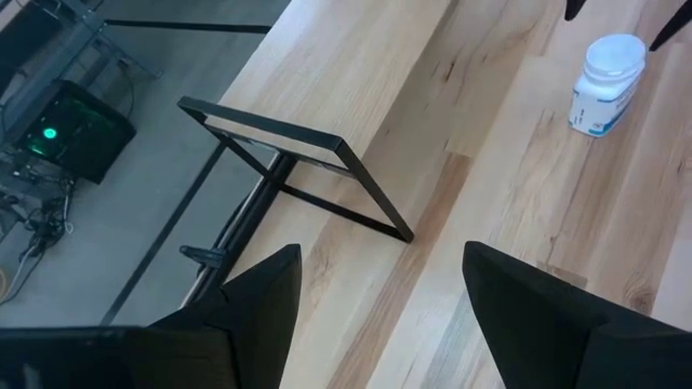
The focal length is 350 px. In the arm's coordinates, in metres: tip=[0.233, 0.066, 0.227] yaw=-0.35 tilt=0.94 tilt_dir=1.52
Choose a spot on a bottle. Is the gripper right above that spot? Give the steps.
Bottle: pixel (616, 54)
Spot straight below the gripper: (465, 350)
Gap right in the picture ≈ 0.161 m
Gap up in the picture ≈ 0.203 m
Picture right, in the arm's axes = (cos(yaw), sin(yaw)) = (cos(-0.35), sin(-0.35)) = (0.939, -0.343)
Picture up, in the arm's axes = (-sin(yaw), cos(yaw)) = (0.343, 0.939)
Move = gap right × picture right + gap up × picture up = 0.161 × (0.939, -0.343) + 0.203 × (0.343, 0.939) = (0.221, 0.135) m
Target = tip + move = (0.233, 0.066) + (0.221, 0.135) = (0.454, 0.201) m
Distance to move = √(0.221² + 0.135²) = 0.259 m
Lined up (within 0.02 m)? 0.259 ≥ 0.02, so no
